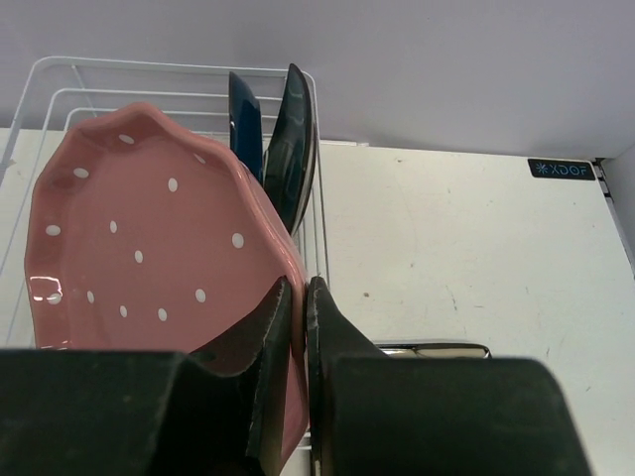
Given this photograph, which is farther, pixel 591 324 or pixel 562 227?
pixel 562 227

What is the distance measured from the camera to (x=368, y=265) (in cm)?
48.3

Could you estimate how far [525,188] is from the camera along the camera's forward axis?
1.860ft

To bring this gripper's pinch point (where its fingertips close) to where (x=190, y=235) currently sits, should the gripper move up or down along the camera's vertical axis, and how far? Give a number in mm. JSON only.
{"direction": "up", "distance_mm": 20}

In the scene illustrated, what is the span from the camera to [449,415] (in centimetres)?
3.2

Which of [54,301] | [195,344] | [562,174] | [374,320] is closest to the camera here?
[195,344]

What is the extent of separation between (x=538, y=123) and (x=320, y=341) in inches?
22.84

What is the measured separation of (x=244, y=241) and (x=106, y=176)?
0.091 m

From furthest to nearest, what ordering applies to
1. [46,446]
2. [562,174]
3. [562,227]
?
[562,174]
[562,227]
[46,446]

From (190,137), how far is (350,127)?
0.411 m

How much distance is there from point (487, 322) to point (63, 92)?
0.580m

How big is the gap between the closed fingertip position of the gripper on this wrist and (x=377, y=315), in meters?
0.326

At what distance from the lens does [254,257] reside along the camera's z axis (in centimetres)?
15.5

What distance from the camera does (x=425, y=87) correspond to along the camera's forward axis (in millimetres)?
478

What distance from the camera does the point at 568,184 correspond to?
1.907 ft

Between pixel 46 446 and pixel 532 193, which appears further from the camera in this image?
pixel 532 193

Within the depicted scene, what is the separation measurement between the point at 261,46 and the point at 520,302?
1.441ft

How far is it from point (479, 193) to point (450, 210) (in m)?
0.057

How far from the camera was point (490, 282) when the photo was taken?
498 mm

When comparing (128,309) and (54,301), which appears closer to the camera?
(128,309)

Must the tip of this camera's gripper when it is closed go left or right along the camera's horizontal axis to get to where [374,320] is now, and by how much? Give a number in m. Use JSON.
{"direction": "right", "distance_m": 0.073}

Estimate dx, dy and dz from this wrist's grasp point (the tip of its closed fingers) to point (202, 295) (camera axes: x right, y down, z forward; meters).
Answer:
(-0.045, 0.006, 0.023)

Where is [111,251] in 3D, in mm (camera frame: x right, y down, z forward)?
(-107, 4, 200)

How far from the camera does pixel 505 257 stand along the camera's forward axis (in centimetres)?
51.6

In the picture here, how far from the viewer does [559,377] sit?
0.462 meters

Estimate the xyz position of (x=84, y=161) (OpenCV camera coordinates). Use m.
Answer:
(-0.117, -0.041, 0.193)

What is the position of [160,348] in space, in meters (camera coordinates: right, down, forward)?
(-0.078, 0.052, 0.191)
